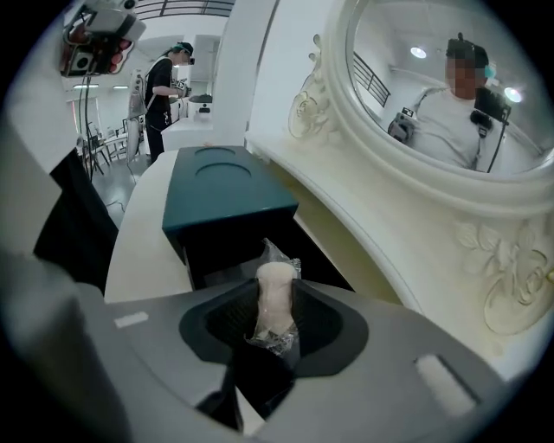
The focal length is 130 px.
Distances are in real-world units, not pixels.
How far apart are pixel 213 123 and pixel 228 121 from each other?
0.386ft

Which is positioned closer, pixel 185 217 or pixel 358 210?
pixel 185 217

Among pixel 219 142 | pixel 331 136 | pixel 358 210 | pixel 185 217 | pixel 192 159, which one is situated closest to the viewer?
pixel 185 217

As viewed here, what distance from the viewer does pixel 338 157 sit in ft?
0.77

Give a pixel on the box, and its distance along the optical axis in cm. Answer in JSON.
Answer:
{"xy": [226, 195], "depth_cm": 15.6}

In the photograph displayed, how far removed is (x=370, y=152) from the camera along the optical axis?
182 mm

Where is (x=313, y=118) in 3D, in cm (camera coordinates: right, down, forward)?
(8.8, -24.5, 26.3)

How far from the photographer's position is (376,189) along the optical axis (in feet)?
0.60

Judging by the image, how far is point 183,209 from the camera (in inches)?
4.82

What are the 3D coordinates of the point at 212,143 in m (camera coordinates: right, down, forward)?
(-0.508, -0.602, 0.885)

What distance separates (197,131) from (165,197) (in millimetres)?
887

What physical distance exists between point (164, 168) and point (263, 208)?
38.9 centimetres

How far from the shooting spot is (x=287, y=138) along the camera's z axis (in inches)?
13.65

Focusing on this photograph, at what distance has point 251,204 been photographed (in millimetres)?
153

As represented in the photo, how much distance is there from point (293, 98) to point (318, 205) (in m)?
0.45

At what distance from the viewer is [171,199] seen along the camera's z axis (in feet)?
0.42

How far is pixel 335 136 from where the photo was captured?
234 millimetres

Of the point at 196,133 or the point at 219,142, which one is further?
the point at 219,142
